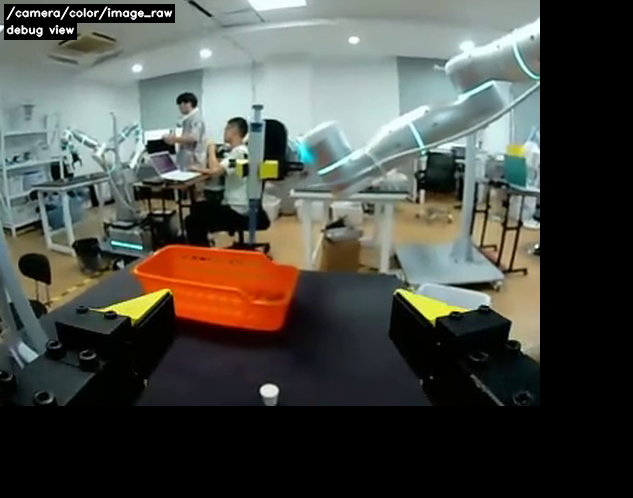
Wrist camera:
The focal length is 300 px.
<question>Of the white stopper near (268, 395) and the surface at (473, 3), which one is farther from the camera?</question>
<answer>surface at (473, 3)</answer>
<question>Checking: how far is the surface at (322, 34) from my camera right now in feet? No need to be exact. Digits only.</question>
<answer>12</answer>
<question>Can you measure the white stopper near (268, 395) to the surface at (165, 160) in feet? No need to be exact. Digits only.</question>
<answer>9</answer>
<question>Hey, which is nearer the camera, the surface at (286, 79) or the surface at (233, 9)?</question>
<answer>surface at (233, 9)</answer>
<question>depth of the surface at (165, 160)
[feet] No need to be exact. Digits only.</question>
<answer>9</answer>
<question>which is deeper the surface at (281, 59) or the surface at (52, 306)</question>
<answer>surface at (281, 59)</answer>
